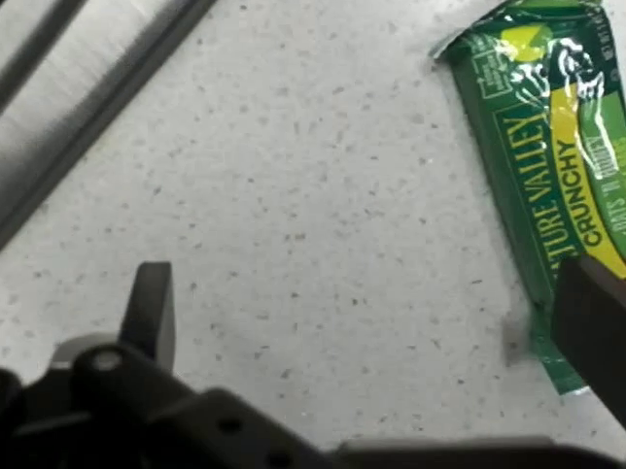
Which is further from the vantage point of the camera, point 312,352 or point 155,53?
point 312,352

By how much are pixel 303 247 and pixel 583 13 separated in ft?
0.368

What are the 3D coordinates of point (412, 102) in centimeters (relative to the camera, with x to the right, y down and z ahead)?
(3.2, -4.4, 23.7)

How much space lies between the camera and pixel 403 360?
26.5 cm

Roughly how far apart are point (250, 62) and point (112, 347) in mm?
136

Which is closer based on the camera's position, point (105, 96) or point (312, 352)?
point (105, 96)

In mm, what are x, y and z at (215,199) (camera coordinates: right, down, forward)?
(-33, -12, 239)

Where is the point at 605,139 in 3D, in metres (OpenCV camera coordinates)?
(0.087, -0.029, 0.224)

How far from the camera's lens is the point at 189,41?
223 millimetres

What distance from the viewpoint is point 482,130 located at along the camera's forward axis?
0.761ft

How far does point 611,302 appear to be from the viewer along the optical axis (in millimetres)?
145

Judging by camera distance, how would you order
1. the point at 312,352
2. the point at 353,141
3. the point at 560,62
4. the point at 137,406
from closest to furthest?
the point at 137,406 → the point at 560,62 → the point at 353,141 → the point at 312,352

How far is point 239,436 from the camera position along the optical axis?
8.8 cm

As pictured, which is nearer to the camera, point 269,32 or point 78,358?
point 78,358

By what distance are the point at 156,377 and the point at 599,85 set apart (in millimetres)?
170

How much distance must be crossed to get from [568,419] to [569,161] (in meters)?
0.107

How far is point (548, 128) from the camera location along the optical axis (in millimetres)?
223

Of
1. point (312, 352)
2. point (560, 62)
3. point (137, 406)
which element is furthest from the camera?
point (312, 352)

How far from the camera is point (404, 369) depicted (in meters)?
0.266

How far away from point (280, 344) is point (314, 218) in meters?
0.048

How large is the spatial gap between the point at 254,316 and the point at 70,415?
0.148 m

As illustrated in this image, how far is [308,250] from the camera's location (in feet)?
0.815

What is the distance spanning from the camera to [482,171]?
0.247m
